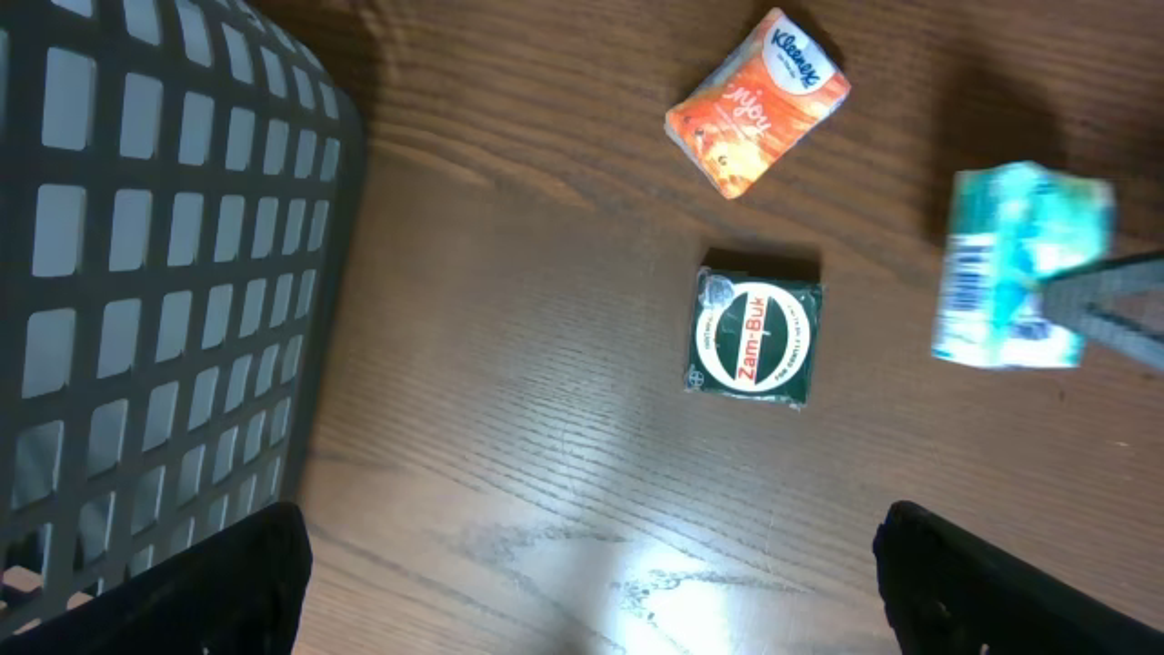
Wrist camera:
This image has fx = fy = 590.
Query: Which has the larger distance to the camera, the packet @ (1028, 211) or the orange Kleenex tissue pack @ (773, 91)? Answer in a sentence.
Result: Of the packet @ (1028, 211) and the orange Kleenex tissue pack @ (773, 91), the more distant from the viewpoint is the orange Kleenex tissue pack.
